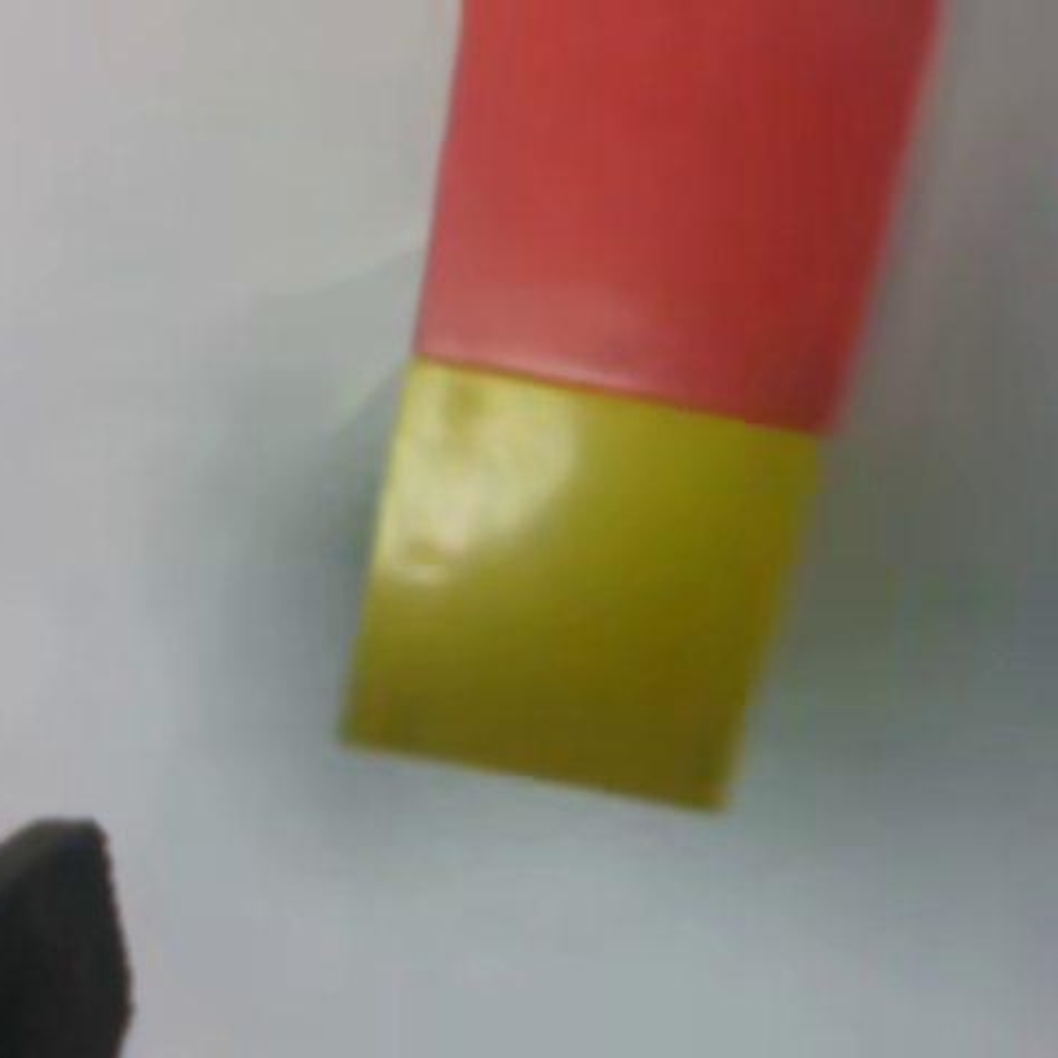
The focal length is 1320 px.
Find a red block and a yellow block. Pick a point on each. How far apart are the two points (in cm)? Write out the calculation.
Red block: at (671, 170), depth ≈ 12.3 cm
Yellow block: at (583, 549), depth ≈ 12.8 cm
Offset in the image plane ≈ 3.6 cm
Depth offset = 12.8 - 12.3 = 0.5 cm
Distance = sqrt(offset in the image plane^2 + depth offset^2) = sqrt(3.6^2 + 0.5^2) = 3.6 cm
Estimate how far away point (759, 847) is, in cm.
17.0
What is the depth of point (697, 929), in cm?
17.2
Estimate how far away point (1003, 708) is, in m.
0.163
